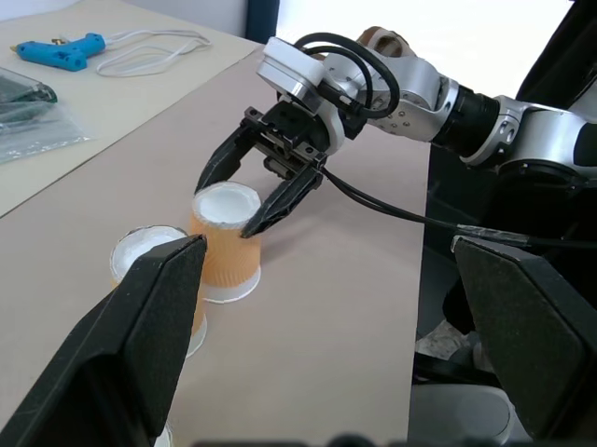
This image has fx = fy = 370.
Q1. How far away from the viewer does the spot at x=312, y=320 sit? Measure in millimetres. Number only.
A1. 306

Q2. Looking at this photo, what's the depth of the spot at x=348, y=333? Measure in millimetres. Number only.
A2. 304

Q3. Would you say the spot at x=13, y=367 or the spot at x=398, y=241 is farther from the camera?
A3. spot at x=398, y=241

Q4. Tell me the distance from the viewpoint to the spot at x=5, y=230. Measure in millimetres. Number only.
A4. 318

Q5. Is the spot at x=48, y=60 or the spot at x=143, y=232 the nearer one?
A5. spot at x=143, y=232

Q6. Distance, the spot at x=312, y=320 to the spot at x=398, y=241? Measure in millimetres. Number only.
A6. 147

